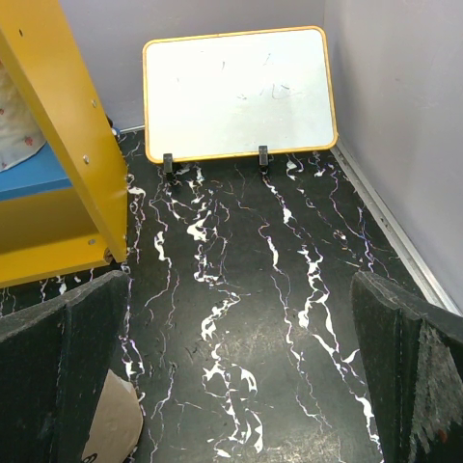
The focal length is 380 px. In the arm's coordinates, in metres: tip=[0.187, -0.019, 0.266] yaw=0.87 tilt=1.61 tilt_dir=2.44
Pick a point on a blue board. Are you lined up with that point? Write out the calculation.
Blue board: pixel (40, 174)
Going straight down, the gripper lands at: (272, 444)
Error right in the image ~ -0.225 m
Error up in the image ~ 0.228 m
Image right, in the arm's axes = (cos(yaw), sin(yaw)) = (cos(0.87), sin(0.87)) = (0.645, 0.764)
Image up, in the arm's axes = (-sin(yaw), cos(yaw)) = (-0.764, 0.645)
Move = error right * image right + error up * image up = -0.225 * (0.645, 0.764) + 0.228 * (-0.764, 0.645) = (-0.319, -0.025) m
New position = tip + move = (0.187, -0.019) + (-0.319, -0.025) = (-0.132, -0.044) m
Distance to move = sqrt((-0.319)**2 + (-0.025)**2) = 0.320 m
Lined up (within 0.02 m)? 0.320 >= 0.02, so no
